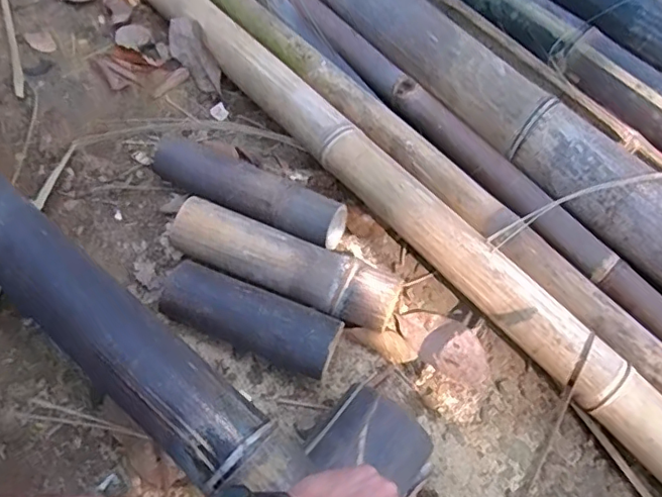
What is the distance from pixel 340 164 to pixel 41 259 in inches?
12.97

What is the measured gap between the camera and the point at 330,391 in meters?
0.59

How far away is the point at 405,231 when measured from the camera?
61.2cm

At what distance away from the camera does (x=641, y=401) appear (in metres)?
0.51

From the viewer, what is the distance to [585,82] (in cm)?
73.3

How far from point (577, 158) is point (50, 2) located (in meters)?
0.77

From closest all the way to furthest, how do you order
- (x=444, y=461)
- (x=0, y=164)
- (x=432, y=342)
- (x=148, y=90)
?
1. (x=444, y=461)
2. (x=432, y=342)
3. (x=0, y=164)
4. (x=148, y=90)

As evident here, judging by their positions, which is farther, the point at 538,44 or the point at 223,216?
the point at 538,44

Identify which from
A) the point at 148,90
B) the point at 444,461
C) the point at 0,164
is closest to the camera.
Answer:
the point at 444,461

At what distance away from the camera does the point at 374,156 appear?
0.64 m

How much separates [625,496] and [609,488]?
0.053 feet

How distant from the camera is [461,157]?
0.70m

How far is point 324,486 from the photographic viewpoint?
366mm

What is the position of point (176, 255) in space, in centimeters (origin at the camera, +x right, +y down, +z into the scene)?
(-17.7, 0.7, 64.5)

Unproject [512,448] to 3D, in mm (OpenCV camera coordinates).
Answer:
(180, 199, 563)

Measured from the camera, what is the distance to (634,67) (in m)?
0.71

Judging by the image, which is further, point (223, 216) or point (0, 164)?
point (0, 164)

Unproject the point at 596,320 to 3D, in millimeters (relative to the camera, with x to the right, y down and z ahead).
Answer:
(266, 72, 566)

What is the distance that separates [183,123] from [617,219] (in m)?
0.54

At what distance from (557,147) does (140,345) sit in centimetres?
50.3

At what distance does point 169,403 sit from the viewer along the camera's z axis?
408 millimetres

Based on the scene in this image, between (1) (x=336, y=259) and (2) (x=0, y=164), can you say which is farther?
(2) (x=0, y=164)

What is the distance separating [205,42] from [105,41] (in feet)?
0.53
